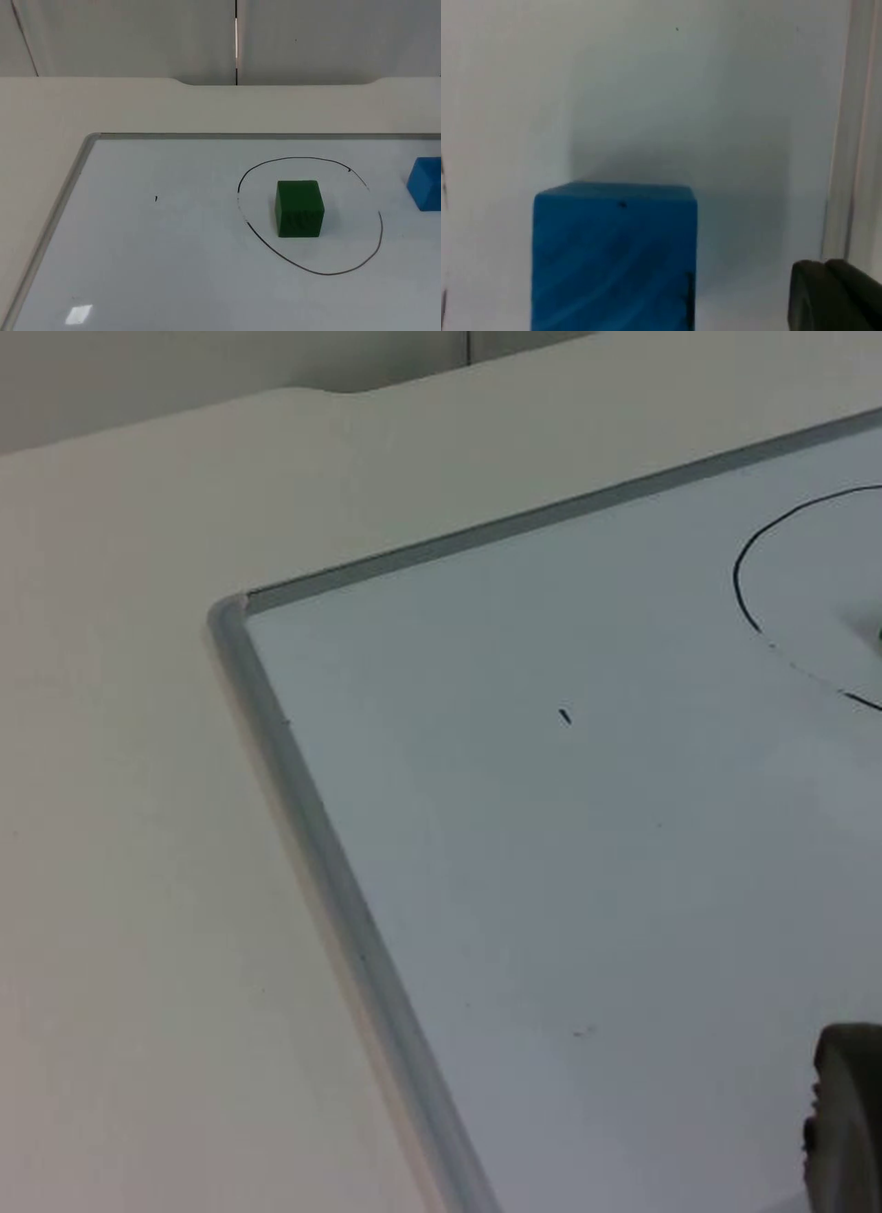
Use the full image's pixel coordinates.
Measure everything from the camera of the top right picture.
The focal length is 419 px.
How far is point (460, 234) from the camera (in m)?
0.182
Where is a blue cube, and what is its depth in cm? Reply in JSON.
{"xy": [615, 255], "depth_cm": 12.8}
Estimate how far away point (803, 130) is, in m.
0.176
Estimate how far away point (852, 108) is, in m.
0.176
